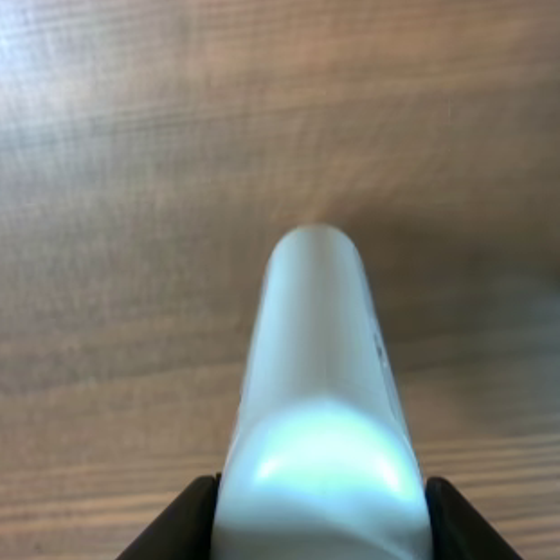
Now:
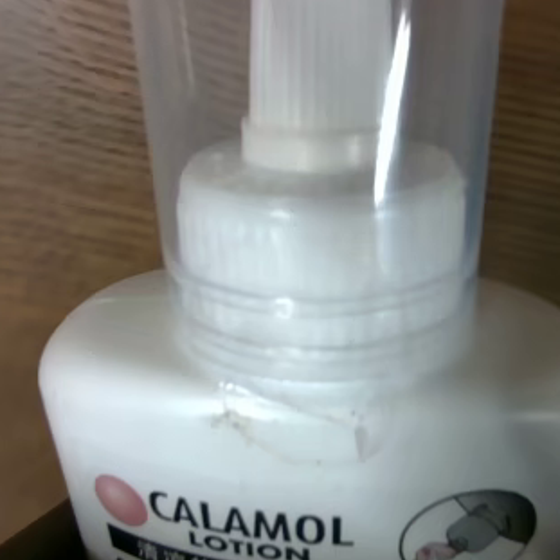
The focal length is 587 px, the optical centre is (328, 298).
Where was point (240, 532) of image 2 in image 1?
out of view
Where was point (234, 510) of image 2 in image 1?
out of view
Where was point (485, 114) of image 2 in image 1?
out of view
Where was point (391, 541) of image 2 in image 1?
out of view
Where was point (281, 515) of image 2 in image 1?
out of view
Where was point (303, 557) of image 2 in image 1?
out of view
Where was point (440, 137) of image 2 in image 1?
out of view
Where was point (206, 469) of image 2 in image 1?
out of view
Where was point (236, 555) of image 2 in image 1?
out of view
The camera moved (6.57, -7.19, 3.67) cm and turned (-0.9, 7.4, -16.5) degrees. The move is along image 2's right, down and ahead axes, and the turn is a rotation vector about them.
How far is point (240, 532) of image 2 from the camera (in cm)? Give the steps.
Same point in image 1: out of view, so can't triangulate
Depth by eye ≈ 6.3 cm
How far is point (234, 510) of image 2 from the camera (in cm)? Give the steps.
Same point in image 1: out of view, so can't triangulate
Depth by eye ≈ 6.2 cm
